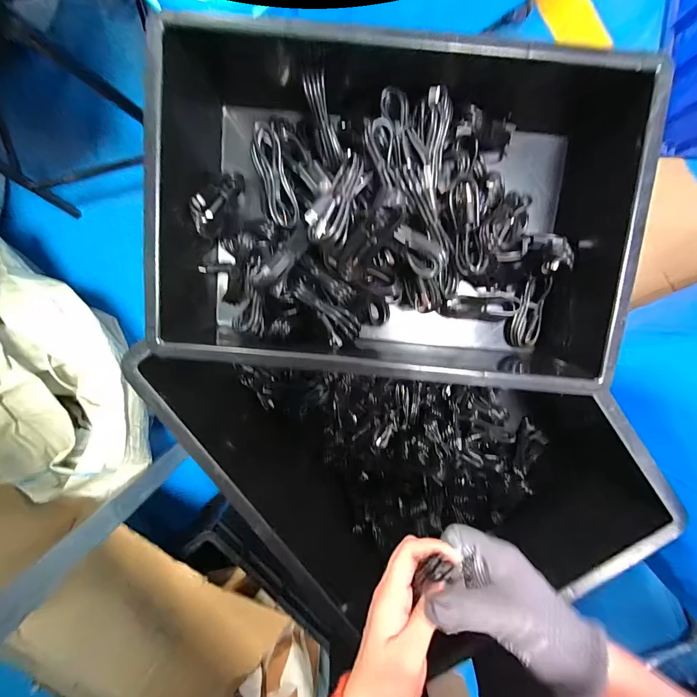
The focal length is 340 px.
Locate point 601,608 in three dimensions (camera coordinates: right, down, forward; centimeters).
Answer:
(85.6, 87.1, 115.0)

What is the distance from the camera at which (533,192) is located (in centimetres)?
32.3

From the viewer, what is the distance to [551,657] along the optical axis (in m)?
0.233

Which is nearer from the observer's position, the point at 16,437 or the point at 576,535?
the point at 576,535

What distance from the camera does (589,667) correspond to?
0.741ft

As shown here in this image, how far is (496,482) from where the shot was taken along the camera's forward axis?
559mm

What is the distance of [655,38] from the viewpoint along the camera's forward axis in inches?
28.56

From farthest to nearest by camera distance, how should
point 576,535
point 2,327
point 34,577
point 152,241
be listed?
point 2,327 → point 576,535 → point 34,577 → point 152,241

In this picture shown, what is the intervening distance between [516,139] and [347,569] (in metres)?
0.613

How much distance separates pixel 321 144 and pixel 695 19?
3.210 ft

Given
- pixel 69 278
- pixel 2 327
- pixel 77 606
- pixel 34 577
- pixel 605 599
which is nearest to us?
pixel 34 577

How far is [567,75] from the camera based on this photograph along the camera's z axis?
0.279 metres

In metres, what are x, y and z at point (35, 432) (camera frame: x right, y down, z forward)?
(-0.562, 0.149, 0.641)

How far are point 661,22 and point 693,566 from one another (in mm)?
1079

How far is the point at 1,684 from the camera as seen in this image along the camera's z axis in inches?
53.84

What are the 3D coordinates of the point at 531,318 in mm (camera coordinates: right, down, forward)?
(181, -30, 330)

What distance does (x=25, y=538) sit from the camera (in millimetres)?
627

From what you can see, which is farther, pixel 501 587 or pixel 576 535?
pixel 576 535

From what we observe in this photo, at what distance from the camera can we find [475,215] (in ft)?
0.835

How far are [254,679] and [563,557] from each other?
0.665 meters

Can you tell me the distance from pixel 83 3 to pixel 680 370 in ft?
4.498

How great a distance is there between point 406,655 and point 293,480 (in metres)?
0.353

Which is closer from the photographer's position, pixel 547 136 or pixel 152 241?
pixel 152 241
